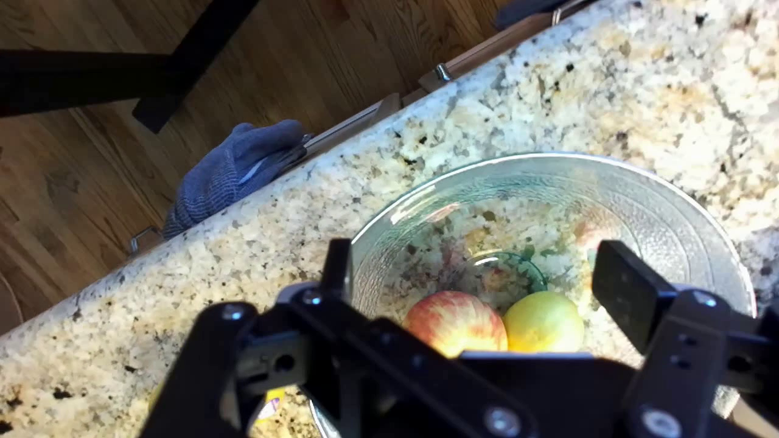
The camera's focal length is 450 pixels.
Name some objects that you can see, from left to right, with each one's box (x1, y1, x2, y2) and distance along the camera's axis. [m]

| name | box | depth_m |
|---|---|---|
| black metal stool | [0, 0, 259, 133] | 0.628 |
| blue towel | [162, 120, 306, 240] | 0.559 |
| clear glass bowl | [351, 153, 756, 366] | 0.371 |
| red yellow apple | [403, 291, 508, 358] | 0.318 |
| yellow lemon | [503, 291, 584, 353] | 0.341 |

